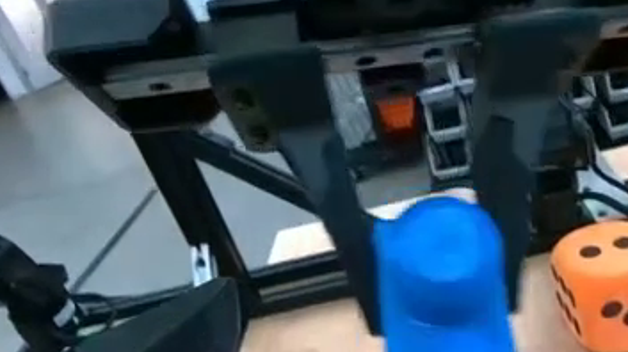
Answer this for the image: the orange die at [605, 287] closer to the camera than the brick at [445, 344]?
no
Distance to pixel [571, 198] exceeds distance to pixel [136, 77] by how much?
That's about 38.0 centimeters.
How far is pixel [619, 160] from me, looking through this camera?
About 66.1 centimeters.
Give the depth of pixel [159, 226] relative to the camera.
I'd estimate 302.2 centimeters.
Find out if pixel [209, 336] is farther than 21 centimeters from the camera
no
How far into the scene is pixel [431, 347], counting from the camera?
Around 12.2 centimeters.
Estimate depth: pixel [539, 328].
I'd say 48.3 centimeters.
